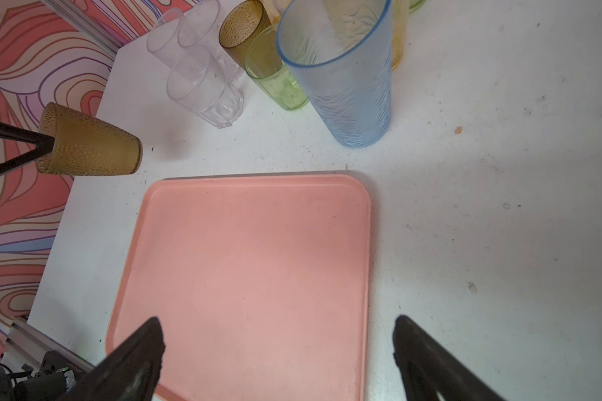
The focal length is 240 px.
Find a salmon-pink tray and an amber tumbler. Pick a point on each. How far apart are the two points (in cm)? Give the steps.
Salmon-pink tray: pixel (248, 263), depth ~ 30.2 cm
Amber tumbler: pixel (95, 148), depth ~ 30.1 cm
Gap across the image ~ 23.3 cm
Depth gap = 30.2 - 30.1 = 0.1 cm
Distance = sqrt(gap across the image**2 + depth gap**2) = sqrt(23.3**2 + 0.1**2) = 23.3 cm
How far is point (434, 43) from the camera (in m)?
0.270
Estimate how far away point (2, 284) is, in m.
0.548
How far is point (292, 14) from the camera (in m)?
0.195
